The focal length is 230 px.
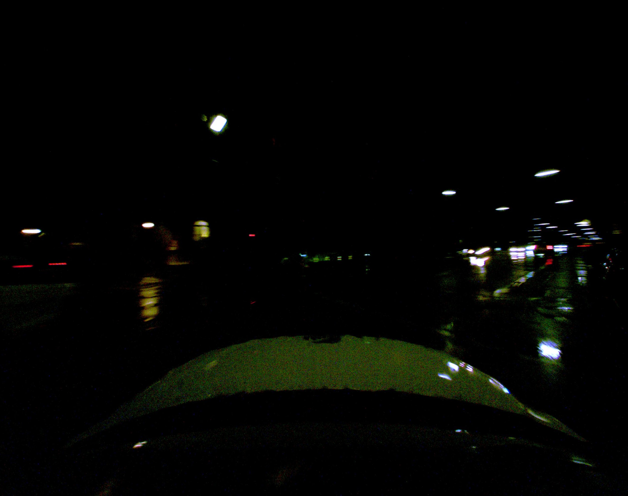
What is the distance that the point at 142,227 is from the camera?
23.9m

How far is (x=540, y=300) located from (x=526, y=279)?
4621 mm

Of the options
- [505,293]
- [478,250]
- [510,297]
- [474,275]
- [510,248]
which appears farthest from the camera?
[510,248]

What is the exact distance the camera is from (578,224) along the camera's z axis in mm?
21380

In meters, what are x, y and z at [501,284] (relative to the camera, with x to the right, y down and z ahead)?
(7.13, 1.48, 9.16)

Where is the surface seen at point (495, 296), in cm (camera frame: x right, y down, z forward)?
(543, 151, 721)

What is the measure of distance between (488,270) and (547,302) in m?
8.42

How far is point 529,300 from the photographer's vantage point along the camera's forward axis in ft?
21.9

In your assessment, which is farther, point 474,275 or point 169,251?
point 169,251

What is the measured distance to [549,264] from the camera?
34.2m

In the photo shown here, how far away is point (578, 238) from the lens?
21.5m

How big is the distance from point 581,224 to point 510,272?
1603cm

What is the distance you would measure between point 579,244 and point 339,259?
21785 millimetres

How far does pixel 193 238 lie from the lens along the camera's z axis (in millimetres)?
23196

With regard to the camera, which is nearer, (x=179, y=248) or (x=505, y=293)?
(x=505, y=293)

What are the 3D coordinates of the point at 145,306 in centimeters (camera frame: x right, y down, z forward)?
(-465, 159, 633)

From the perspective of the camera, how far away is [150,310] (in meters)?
6.01

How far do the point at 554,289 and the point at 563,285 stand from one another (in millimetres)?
943

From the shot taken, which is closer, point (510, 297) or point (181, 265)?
point (510, 297)

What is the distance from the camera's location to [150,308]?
238 inches

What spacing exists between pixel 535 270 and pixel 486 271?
4157mm

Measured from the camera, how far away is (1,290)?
3.14 meters

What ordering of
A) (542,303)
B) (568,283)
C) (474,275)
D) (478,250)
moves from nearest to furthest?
(542,303), (568,283), (474,275), (478,250)
